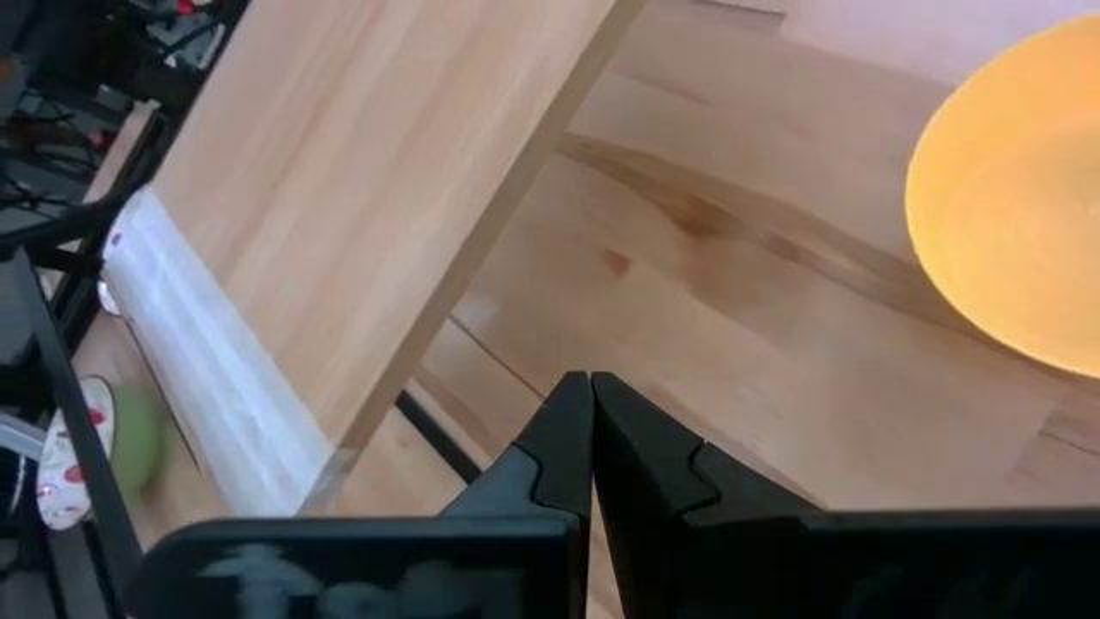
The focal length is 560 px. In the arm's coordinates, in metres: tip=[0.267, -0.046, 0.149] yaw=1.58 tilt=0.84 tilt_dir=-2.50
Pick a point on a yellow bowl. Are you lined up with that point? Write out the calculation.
Yellow bowl: pixel (1014, 224)
Where the gripper would land, going straight down: (780, 442)
Offset right in the image ≈ 0.093 m
Offset up in the image ≈ 0.075 m
Image right, in the arm's axes = (cos(yaw), sin(yaw)) = (cos(1.58), sin(1.58)) = (-0.009, 1.000)
Image up, in the arm's axes = (-sin(yaw), cos(yaw)) = (-1.000, -0.009)
Move = offset right * image right + offset up * image up = 0.093 * (-0.009, 1.000) + 0.075 * (-1.000, -0.009) = (-0.076, 0.092) m
New position = tip + move = (0.267, -0.046) + (-0.076, 0.092) = (0.191, 0.046) m
Length of the move = sqrt((-0.076)^2 + 0.092^2) = 0.119 m
Lined up (within 0.02 m)? 0.119 >= 0.02, so no
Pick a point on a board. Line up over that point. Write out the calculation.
Board: pixel (372, 205)
Where the gripper would land, going straight down: (780, 442)
Offset right in the image ≈ -0.084 m
Offset up in the image ≈ 0.070 m
Image right, in the arm's axes = (cos(yaw), sin(yaw)) = (cos(1.58), sin(1.58)) = (-0.009, 1.000)
Image up, in the arm's axes = (-sin(yaw), cos(yaw)) = (-1.000, -0.009)
Move = offset right * image right + offset up * image up = -0.084 * (-0.009, 1.000) + 0.070 * (-1.000, -0.009) = (-0.069, -0.085) m
New position = tip + move = (0.267, -0.046) + (-0.069, -0.085) = (0.198, -0.131) m
Length of the move = sqrt((-0.069)^2 + (-0.085)^2) = 0.109 m
Lined up before the move (within 0.02 m)? 0.109 >= 0.02, so no
